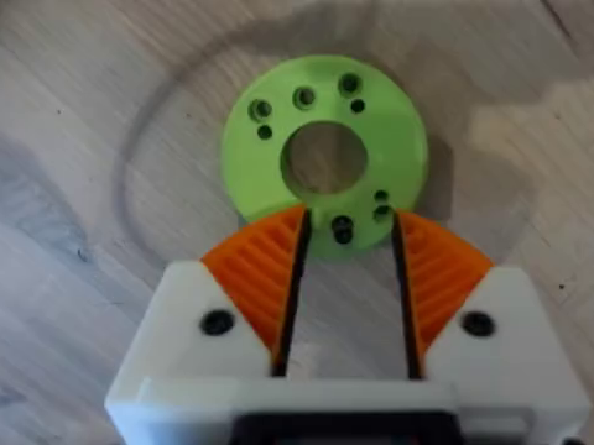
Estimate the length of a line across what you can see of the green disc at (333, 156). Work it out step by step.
Physical size: about 8.9 cm
Edge pixels: (235, 104), (416, 200)
Size in the image = sqrt((416 - 235)^2 + (200 - 104)^2) = 205 px
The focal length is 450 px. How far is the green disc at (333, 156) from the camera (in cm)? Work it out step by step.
Depth = focal length * physical size / size in the image = 450 * 8.9 / 205 = 19.5 cm
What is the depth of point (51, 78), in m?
0.202
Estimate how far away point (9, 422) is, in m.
0.269
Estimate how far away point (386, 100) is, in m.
0.190
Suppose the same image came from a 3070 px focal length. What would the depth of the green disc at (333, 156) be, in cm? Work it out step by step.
Depth = focal length * physical size / size in the image = 3070 * 8.9 / 205 = 133.3 cm
